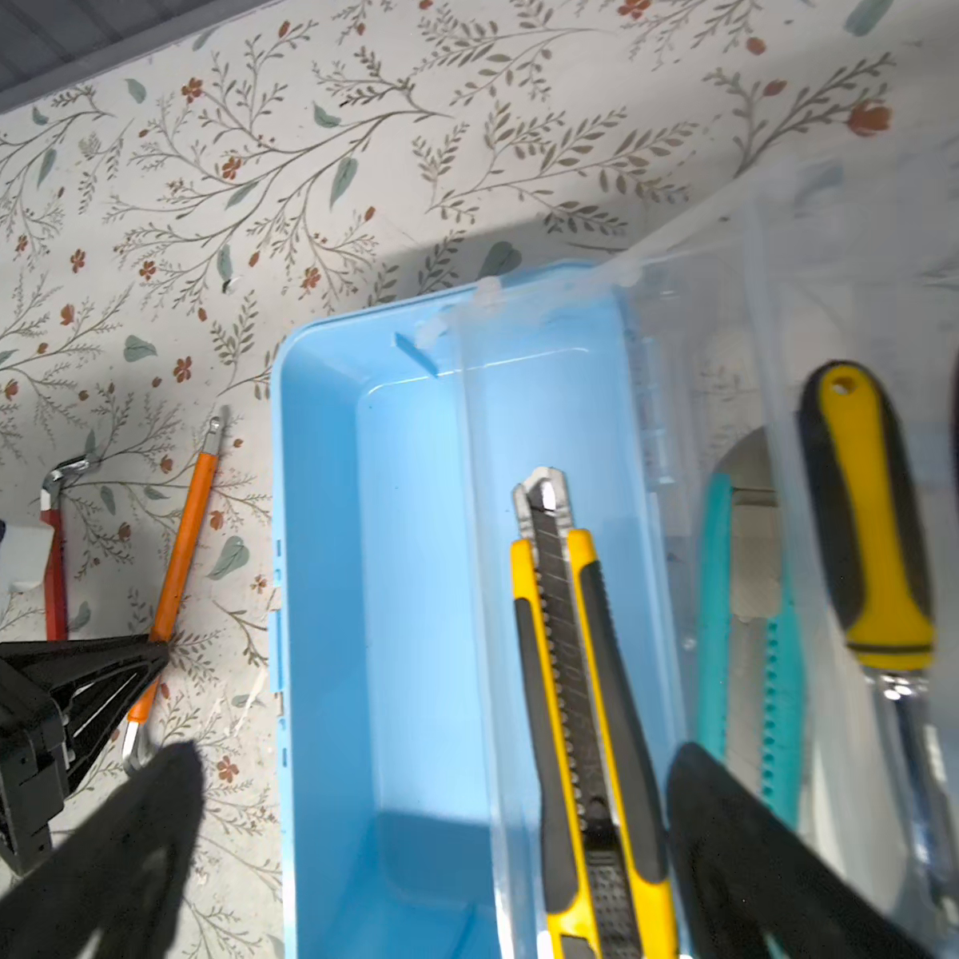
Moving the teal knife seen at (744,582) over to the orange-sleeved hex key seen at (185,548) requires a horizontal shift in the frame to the left.
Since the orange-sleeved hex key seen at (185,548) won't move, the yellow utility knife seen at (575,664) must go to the left in the image to meet it.
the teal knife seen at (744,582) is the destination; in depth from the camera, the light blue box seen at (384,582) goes closer
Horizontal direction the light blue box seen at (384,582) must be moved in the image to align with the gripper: right.
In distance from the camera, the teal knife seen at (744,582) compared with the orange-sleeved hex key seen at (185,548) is closer.
